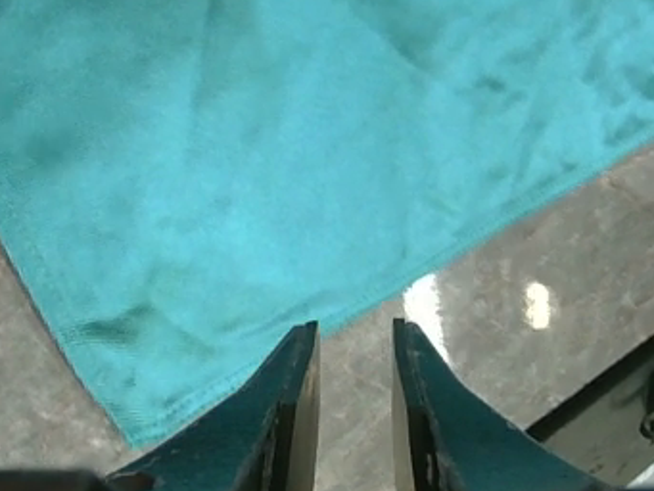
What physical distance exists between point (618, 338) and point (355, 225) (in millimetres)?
229

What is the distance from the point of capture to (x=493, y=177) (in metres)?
0.303

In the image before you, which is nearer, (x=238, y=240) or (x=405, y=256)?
(x=238, y=240)

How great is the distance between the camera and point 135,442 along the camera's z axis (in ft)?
0.860

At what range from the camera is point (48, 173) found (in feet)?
0.675

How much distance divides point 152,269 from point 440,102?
0.117 m

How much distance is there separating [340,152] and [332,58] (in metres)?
0.033

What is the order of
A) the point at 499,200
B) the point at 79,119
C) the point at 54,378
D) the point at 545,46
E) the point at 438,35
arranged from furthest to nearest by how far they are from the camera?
the point at 499,200, the point at 545,46, the point at 438,35, the point at 54,378, the point at 79,119

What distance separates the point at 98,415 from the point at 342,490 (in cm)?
13.6

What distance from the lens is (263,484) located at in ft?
0.247

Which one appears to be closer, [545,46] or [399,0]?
[399,0]

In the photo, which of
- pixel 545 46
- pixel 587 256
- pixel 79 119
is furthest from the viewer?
pixel 587 256

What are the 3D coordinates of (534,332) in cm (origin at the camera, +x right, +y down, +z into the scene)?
(10.4, 4.4, 37.4)

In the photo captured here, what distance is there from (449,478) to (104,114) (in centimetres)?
16.1

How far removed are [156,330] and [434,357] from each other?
0.472 ft

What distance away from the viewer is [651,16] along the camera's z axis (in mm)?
316

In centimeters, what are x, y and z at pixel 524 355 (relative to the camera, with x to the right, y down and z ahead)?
(10.1, 5.6, 37.9)

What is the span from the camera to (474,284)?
330 mm

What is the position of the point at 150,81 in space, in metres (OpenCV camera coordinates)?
(-0.049, -0.045, 0.210)

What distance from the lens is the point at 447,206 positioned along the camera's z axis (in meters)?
0.294

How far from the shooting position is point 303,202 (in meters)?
0.257

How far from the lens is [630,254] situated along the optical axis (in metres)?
0.395

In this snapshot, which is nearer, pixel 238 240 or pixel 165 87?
pixel 165 87
